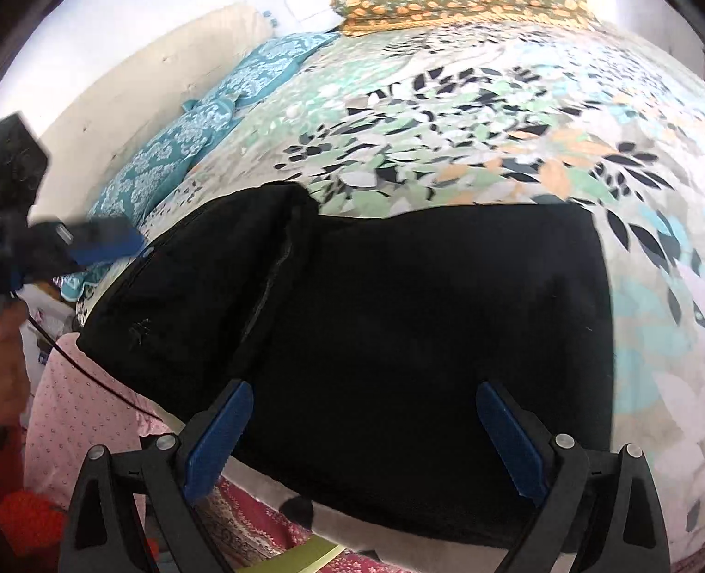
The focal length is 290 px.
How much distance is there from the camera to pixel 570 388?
102 mm

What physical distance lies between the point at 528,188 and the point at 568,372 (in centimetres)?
14.5

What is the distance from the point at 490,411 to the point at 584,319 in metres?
0.081

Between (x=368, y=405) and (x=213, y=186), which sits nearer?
(x=368, y=405)

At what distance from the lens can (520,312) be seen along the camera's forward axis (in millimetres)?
135

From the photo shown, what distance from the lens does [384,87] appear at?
0.394 meters

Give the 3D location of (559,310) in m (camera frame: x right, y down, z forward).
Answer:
(0.113, 0.012, 0.125)

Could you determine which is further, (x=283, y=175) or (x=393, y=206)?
(x=283, y=175)

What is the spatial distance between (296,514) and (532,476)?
0.145 meters

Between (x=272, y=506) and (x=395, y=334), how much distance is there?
141 millimetres

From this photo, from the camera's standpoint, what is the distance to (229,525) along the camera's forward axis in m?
0.526

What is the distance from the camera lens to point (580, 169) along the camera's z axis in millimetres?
169

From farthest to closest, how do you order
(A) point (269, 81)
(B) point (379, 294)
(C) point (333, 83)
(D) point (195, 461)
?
(A) point (269, 81) → (C) point (333, 83) → (B) point (379, 294) → (D) point (195, 461)

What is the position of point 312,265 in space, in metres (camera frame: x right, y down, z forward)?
(-0.029, -0.015, 0.208)

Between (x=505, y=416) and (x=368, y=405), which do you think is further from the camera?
(x=368, y=405)

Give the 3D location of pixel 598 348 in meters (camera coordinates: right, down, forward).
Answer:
(0.128, 0.030, 0.104)

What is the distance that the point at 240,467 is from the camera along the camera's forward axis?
0.531 ft

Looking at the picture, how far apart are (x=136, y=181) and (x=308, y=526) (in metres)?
0.822

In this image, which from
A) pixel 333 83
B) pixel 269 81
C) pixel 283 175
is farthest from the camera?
pixel 269 81

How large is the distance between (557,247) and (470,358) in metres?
0.089

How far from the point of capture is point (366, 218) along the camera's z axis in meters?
0.216

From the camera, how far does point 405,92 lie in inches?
13.83

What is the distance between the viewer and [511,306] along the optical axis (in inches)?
5.45
